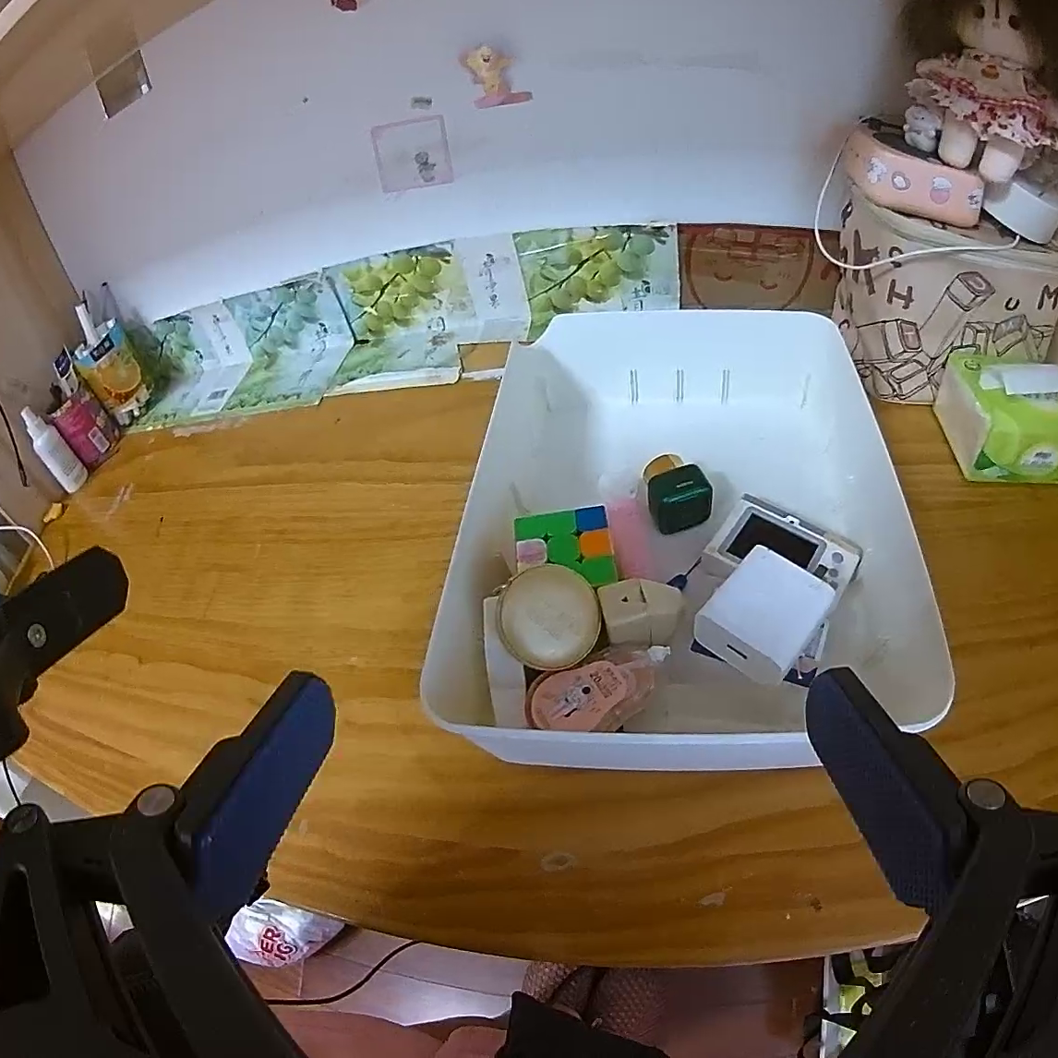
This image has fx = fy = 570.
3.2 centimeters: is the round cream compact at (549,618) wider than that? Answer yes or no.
yes
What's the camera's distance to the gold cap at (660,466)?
37.9 centimeters
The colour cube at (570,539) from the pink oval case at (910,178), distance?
36.5 centimeters
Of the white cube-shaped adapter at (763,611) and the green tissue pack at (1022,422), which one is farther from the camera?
the green tissue pack
